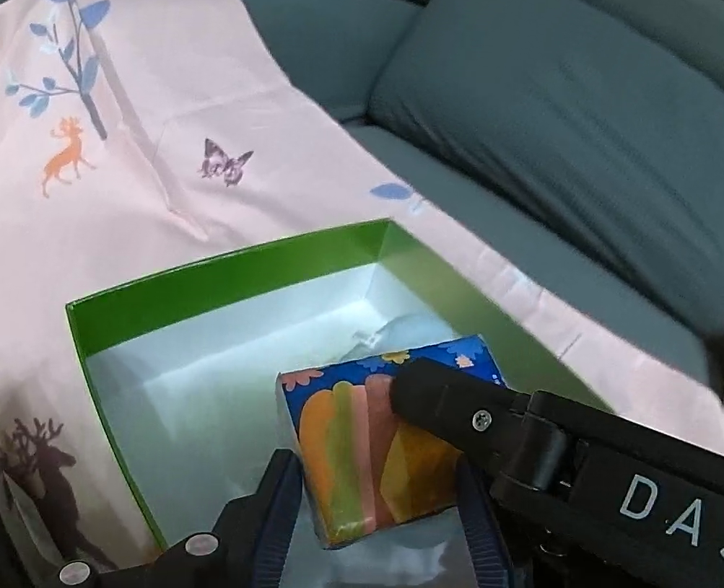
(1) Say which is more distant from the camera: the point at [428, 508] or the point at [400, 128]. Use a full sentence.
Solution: Between the point at [428, 508] and the point at [400, 128], the one lying at greater depth is the point at [400, 128].
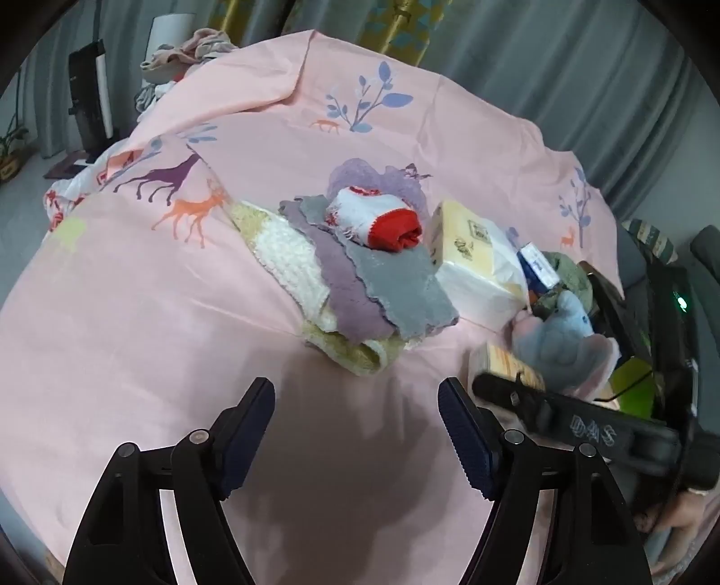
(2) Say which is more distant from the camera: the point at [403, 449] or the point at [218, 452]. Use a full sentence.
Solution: Between the point at [403, 449] and the point at [218, 452], the one lying at greater depth is the point at [403, 449].
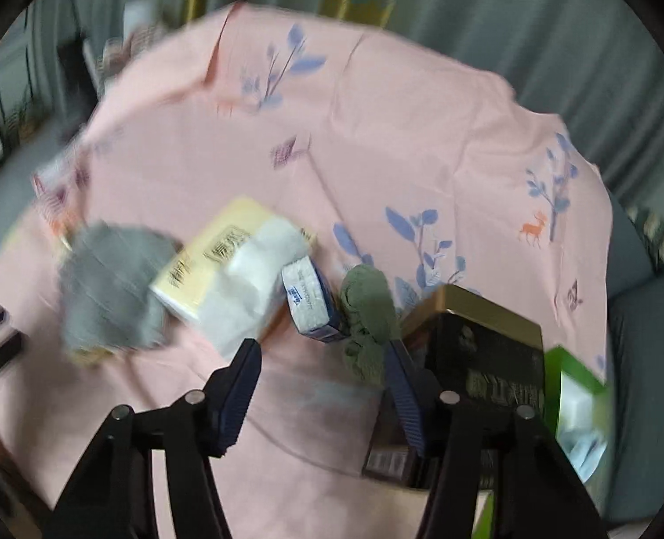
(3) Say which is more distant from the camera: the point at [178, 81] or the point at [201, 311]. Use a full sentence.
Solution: Between the point at [178, 81] and the point at [201, 311], the one lying at greater depth is the point at [178, 81].
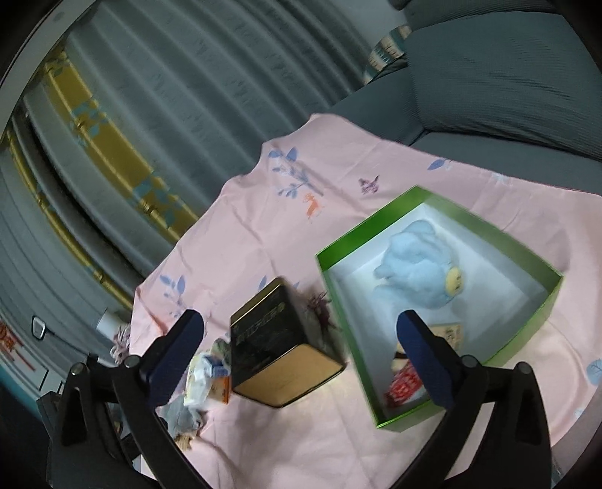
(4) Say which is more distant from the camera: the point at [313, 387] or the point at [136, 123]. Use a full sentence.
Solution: Between the point at [313, 387] and the point at [136, 123], the one lying at greater depth is the point at [136, 123].
